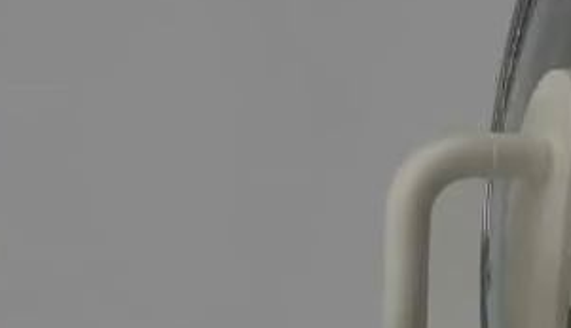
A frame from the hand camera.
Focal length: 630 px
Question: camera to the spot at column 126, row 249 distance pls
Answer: Approx. 544 mm

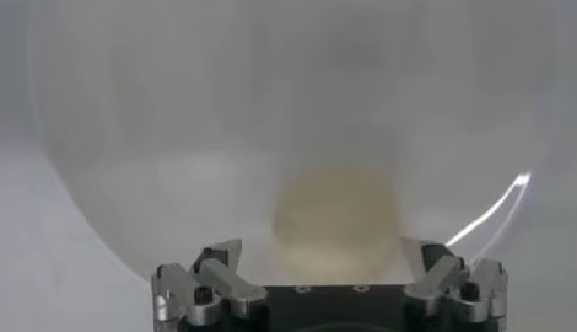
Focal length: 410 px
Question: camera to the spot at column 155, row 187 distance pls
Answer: Approx. 251 mm

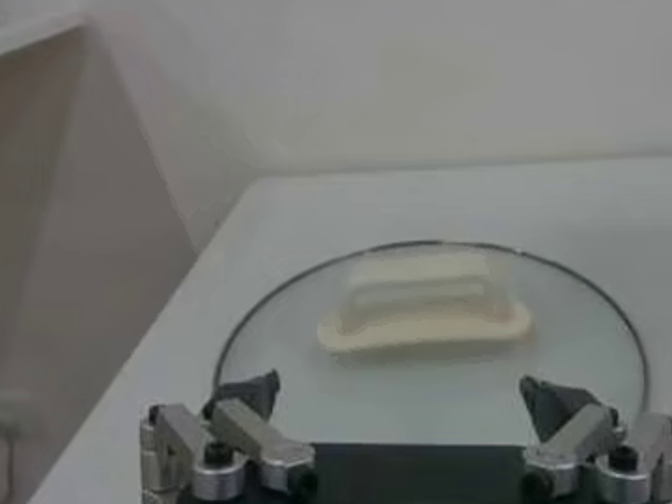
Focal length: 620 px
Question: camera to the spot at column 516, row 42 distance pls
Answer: Approx. 604 mm

